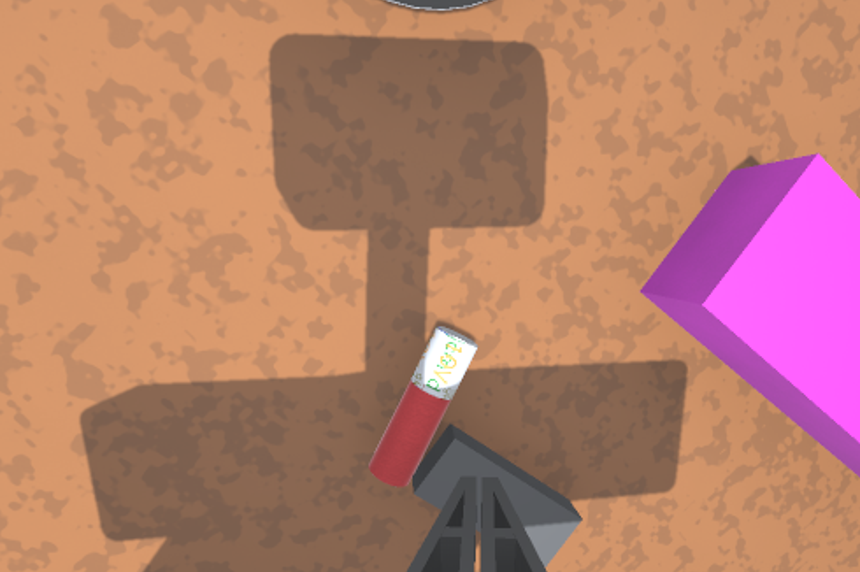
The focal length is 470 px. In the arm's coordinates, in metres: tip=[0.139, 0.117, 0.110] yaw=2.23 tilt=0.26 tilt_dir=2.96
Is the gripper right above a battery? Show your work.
Battery: at (422, 407)
Spot straight below the gripper: (447, 411)
Gap right in the picture ≈ -0.009 m
Gap up in the picture ≈ 0.007 m
Picture right, in the arm's axes = (cos(yaw), sin(yaw)) = (cos(2.23), sin(2.23)) = (-0.612, 0.790)
Picture up, in the arm's axes = (-sin(yaw), cos(yaw)) = (-0.790, -0.612)
Move = gap right · picture right + gap up · picture up = -0.009 · (-0.612, 0.790) + 0.007 · (-0.790, -0.612) = (0.000, -0.011) m
Target = tip + move = (0.139, 0.117) + (0.000, -0.011) = (0.139, 0.106) m
Distance to move = √(0.000² + (-0.011)²) = 0.011 m
Lined up (within 0.02 m)? 0.011 < 0.02, so yes
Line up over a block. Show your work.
Block: at (522, 486)
Spot straight below the gripper: (447, 411)
Gap right in the picture ≈ 0.023 m
Gap up in the picture ≈ -0.022 m
Picture right, in the arm's axes = (cos(yaw), sin(yaw)) = (cos(2.23), sin(2.23)) = (-0.612, 0.790)
Picture up, in the arm's axes = (-sin(yaw), cos(yaw)) = (-0.790, -0.612)
Move = gap right · picture right + gap up · picture up = 0.023 · (-0.612, 0.790) + (-0.022) · (-0.790, -0.612) = (0.003, 0.032) m
Target = tip + move = (0.139, 0.117) + (0.003, 0.032) = (0.142, 0.149) m
Distance to move = √(0.003² + 0.032²) = 0.032 m
Lined up before moving (within 0.02 m)? 0.032 ≥ 0.02, so no
